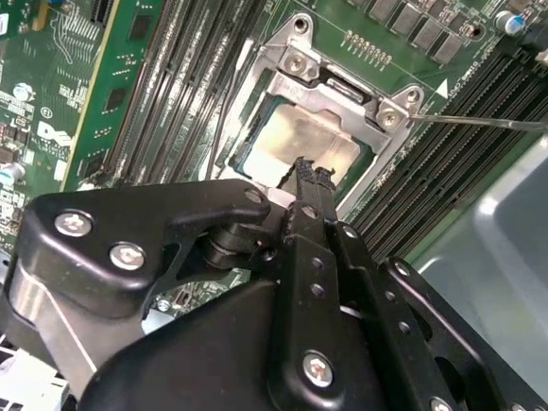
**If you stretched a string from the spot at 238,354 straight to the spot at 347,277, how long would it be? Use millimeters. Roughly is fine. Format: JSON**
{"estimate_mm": 47}

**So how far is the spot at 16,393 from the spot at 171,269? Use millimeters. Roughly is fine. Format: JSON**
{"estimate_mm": 209}

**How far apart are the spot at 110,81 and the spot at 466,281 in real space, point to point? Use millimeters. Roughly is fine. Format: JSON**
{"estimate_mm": 175}

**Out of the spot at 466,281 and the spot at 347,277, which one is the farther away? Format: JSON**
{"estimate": "spot at 466,281"}

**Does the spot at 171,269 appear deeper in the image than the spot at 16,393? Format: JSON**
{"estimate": false}

